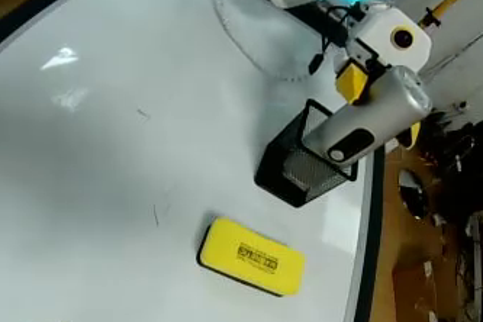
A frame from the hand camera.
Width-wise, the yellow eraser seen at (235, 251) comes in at 2 in.
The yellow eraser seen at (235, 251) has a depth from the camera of 12 in.
